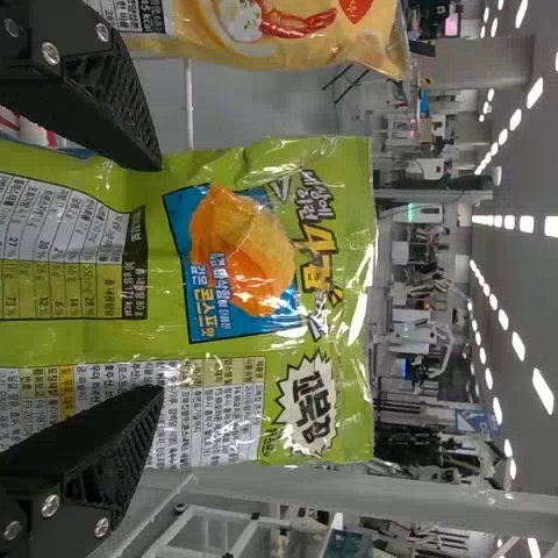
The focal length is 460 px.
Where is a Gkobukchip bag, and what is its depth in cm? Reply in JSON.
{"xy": [208, 278], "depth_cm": 18.3}
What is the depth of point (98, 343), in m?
0.17
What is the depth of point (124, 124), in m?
0.13
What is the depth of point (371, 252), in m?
0.22
